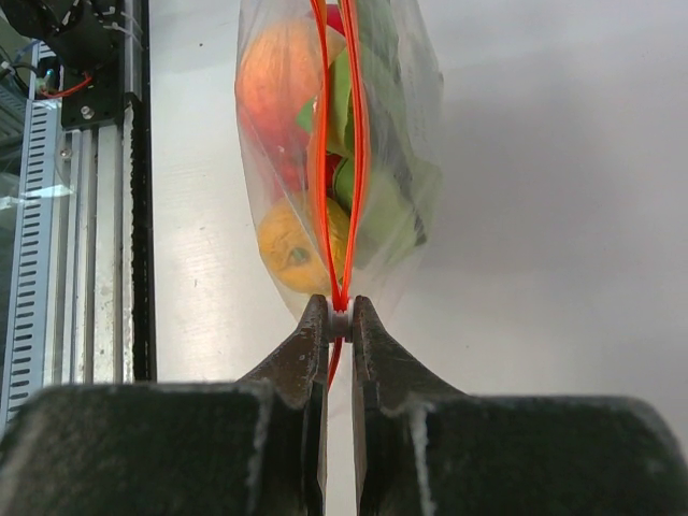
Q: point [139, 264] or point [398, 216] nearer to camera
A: Point [398, 216].
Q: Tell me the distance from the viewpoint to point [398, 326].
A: 39.4 cm.
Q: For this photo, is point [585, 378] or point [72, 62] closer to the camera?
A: Point [585, 378].
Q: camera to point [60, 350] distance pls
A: 40.5 cm.
